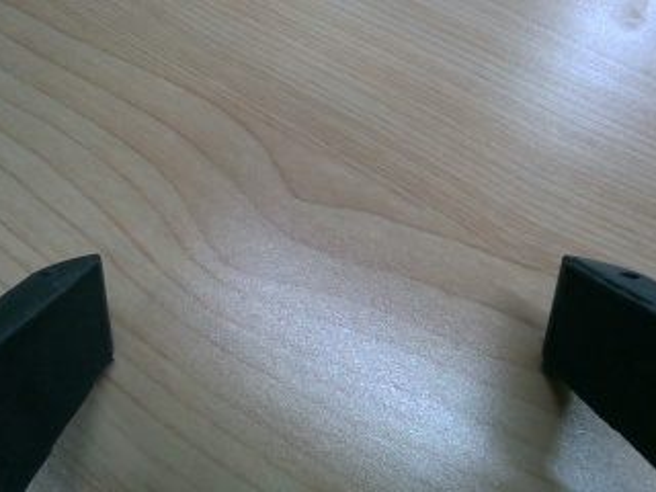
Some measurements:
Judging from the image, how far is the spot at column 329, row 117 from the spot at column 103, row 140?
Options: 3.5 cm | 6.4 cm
6.4 cm
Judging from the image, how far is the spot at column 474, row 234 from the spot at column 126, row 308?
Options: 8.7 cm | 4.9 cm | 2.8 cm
8.7 cm
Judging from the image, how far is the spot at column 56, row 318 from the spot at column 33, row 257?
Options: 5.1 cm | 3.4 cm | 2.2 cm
5.1 cm
